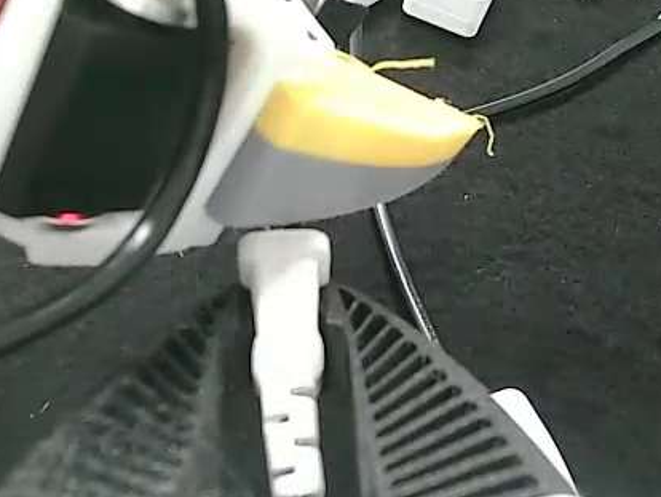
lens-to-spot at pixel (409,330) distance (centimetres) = 11.6
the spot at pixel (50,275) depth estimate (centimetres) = 20.9
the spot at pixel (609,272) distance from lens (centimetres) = 22.6
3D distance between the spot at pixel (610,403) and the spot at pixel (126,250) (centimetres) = 16.0
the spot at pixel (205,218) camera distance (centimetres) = 11.1
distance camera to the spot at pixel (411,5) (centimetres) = 26.5
